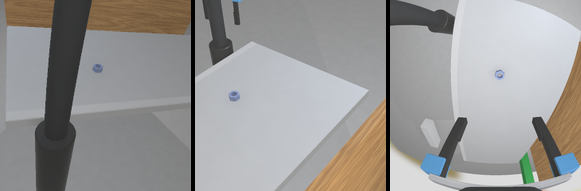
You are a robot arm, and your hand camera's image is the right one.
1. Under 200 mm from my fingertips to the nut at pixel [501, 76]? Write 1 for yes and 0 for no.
0
